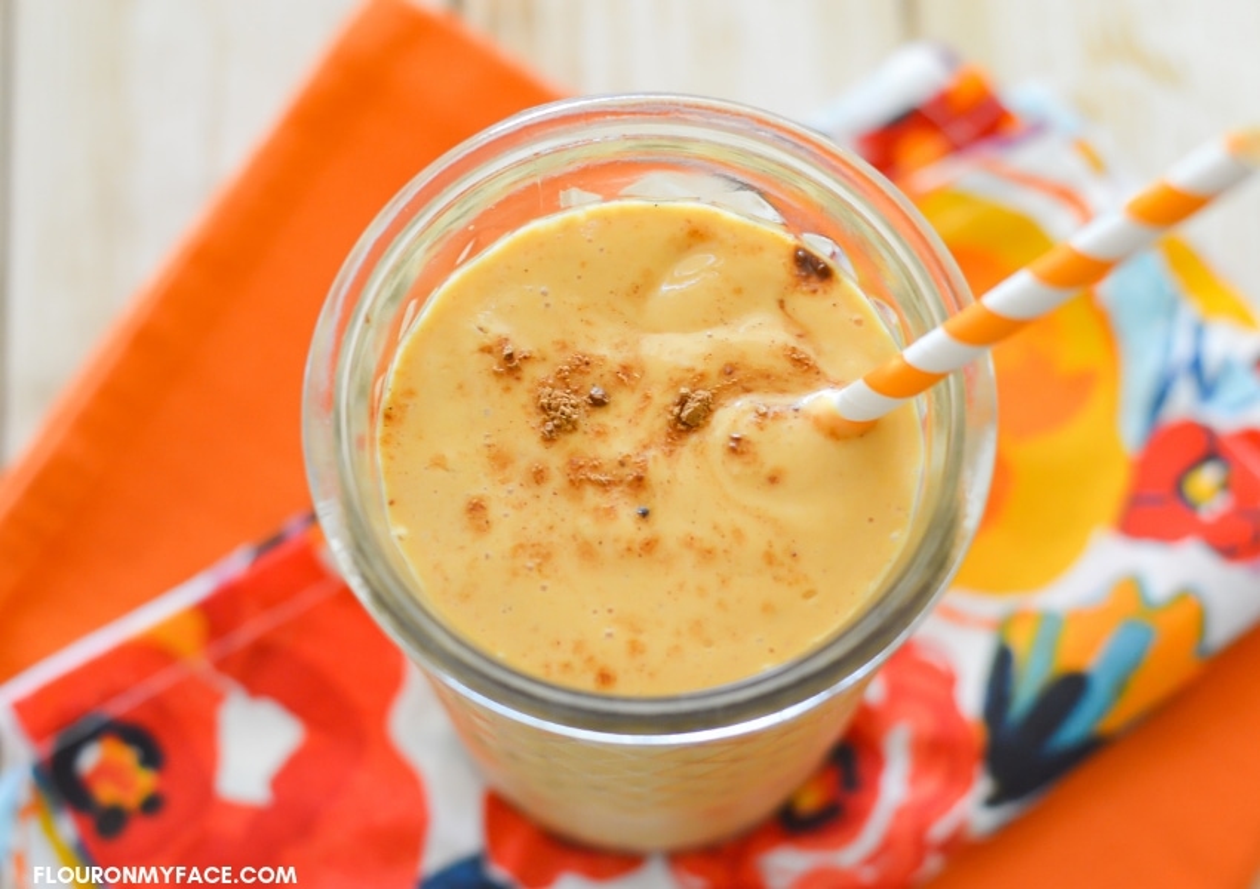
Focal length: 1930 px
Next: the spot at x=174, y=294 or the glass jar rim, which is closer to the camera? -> the glass jar rim
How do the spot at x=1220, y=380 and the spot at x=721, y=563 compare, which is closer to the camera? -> the spot at x=721, y=563
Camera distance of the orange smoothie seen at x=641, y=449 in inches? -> 10.4 inches
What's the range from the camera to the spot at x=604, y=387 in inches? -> 10.6 inches
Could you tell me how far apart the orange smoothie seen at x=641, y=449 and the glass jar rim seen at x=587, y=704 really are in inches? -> 1.6 inches
